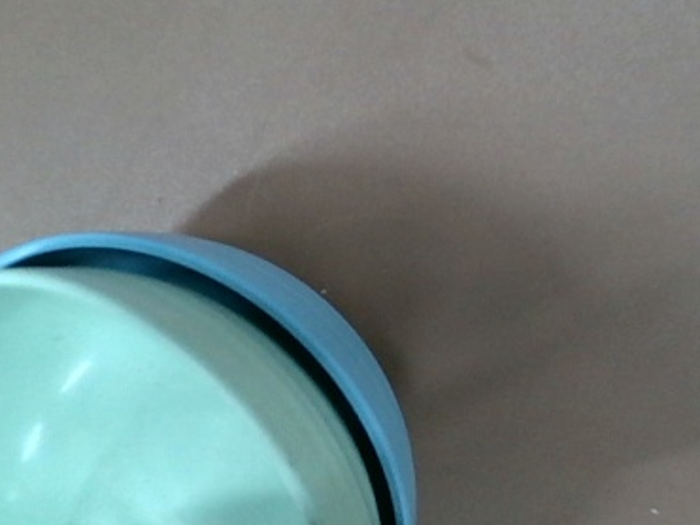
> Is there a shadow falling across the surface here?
Yes, there is a dark shadow on the surface.
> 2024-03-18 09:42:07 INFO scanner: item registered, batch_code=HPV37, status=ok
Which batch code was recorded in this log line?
The batch code recorded is HPV37.
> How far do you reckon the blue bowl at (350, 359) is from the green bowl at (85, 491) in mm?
86 millimetres
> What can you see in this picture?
Nested round dishes on a plain surface
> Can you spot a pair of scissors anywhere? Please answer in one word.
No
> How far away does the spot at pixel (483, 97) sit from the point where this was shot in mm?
177 millimetres
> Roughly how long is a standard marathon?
About 42 kilometres
